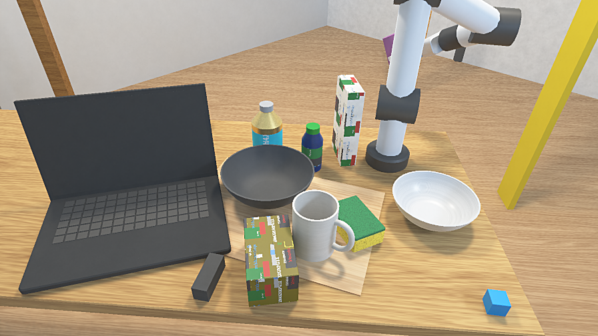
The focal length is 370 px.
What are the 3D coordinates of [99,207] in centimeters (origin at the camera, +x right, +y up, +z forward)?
(-38.0, -7.6, 70.8)

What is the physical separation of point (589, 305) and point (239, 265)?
1.578 m

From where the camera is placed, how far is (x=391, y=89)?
2.474ft

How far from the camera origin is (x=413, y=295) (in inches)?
23.02

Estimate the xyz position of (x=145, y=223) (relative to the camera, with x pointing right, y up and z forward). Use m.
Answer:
(-0.280, -0.102, 0.677)

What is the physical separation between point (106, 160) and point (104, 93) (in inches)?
5.16

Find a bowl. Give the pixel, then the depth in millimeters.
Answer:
(267, 175), 807 millimeters

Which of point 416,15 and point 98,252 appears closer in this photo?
point 98,252

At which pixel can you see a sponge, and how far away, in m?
(360, 223), 0.654 m

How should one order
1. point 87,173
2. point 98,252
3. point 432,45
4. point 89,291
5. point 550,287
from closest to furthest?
1. point 89,291
2. point 98,252
3. point 87,173
4. point 432,45
5. point 550,287

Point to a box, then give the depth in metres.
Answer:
(347, 119), 0.783 metres

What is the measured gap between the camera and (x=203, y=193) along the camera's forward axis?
74.8 cm

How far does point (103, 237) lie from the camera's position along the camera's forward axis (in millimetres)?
650

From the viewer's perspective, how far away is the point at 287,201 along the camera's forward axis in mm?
678

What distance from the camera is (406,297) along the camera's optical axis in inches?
22.85

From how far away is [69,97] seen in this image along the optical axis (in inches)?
25.92

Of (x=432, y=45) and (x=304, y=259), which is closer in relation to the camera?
(x=304, y=259)

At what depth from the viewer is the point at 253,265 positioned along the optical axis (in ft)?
1.777

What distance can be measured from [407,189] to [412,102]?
17.6 centimetres

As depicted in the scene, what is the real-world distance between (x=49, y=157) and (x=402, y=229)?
0.674m
